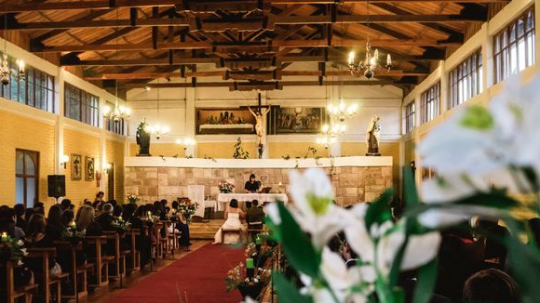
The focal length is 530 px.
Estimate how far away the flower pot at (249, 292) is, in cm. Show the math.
Edge pixels: (237, 288), (261, 288)
Actual size ≈ 22.7 cm
Size in the image = 261 − 237 = 24 px
Depth = focal length × actual size / size in the image = 530 × 22.7 / 24 = 501.3 cm
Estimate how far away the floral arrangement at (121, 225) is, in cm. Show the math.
Edge pixels: (110, 224), (129, 224)
Actual size ≈ 32.7 cm
Size in the image = 129 − 110 = 19 px
Depth = focal length × actual size / size in the image = 530 × 32.7 / 19 = 912.2 cm
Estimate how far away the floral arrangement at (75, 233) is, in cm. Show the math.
Edge pixels: (62, 233), (85, 233)
Actual size ≈ 31.3 cm
Size in the image = 85 − 62 = 23 px
Depth = focal length × actual size / size in the image = 530 × 31.3 / 23 = 721.3 cm
